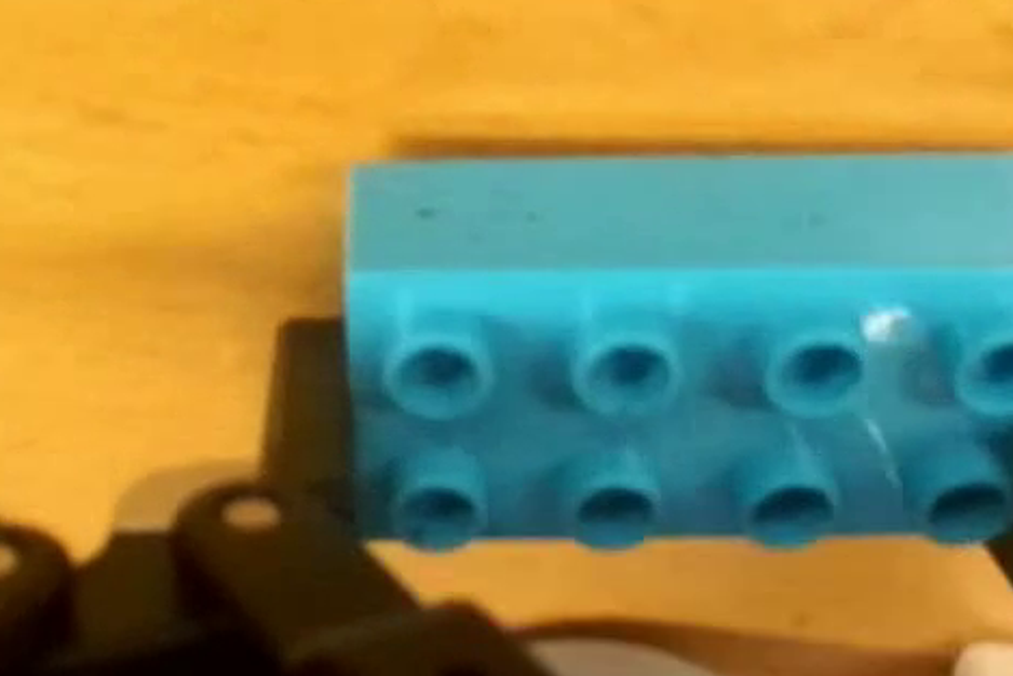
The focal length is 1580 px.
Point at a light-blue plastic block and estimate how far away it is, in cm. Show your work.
Pixel: (696, 346)
Edge pixels: (720, 156), (725, 534)
Apparent size = √((725 - 720)² + (534 - 156)²) = 378 px
Physical size ≈ 3.6 cm
Distance = focal length × physical size / apparent size = 1580 × 3.6 / 378 = 15.0 cm
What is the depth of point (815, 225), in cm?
14.0
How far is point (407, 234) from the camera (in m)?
0.14
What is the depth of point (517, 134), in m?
0.15
